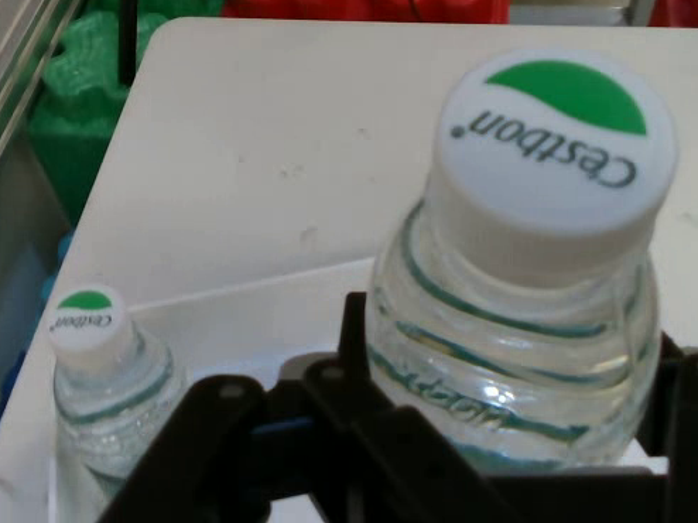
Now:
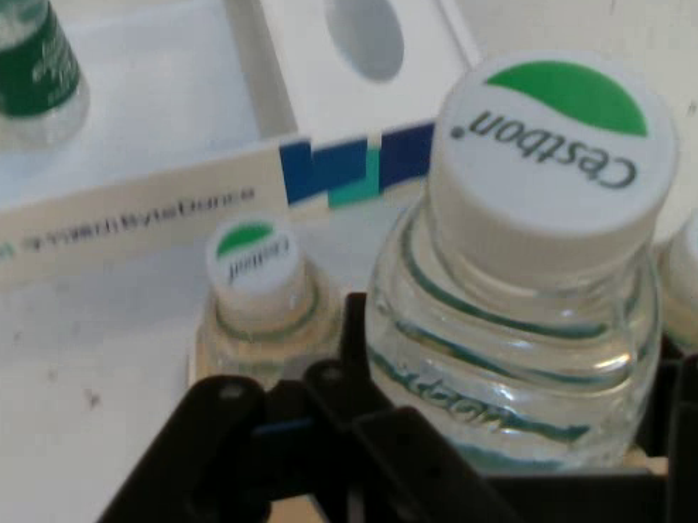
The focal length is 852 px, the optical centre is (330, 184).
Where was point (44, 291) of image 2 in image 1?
out of view
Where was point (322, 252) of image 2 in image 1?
out of view
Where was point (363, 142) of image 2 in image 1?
out of view
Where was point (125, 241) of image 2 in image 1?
out of view
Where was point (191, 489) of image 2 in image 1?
on the gripper
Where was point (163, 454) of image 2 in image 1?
on the gripper
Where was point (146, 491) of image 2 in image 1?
on the gripper
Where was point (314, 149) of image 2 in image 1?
out of view
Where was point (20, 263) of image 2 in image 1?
out of view
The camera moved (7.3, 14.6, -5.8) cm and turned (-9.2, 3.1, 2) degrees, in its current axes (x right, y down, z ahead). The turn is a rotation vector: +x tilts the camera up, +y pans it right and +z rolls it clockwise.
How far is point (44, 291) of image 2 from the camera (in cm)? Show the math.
Same point in image 1: out of view, so can't triangulate
Estimated depth ≈ 49.3 cm
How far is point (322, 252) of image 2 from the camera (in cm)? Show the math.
Same point in image 1: out of view, so can't triangulate
Estimated depth ≈ 49.7 cm
